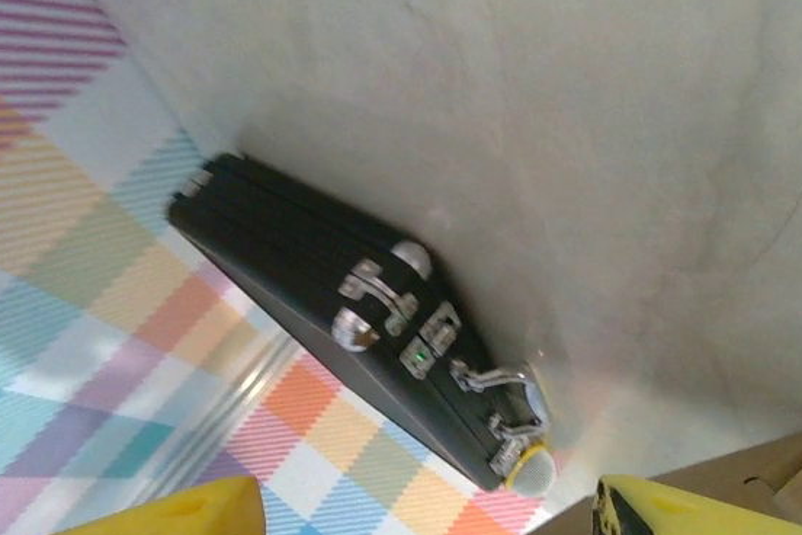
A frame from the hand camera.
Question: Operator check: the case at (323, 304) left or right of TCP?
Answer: left

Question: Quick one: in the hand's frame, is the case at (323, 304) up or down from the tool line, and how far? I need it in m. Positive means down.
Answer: 0.06

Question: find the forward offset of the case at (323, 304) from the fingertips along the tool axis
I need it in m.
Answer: 0.18

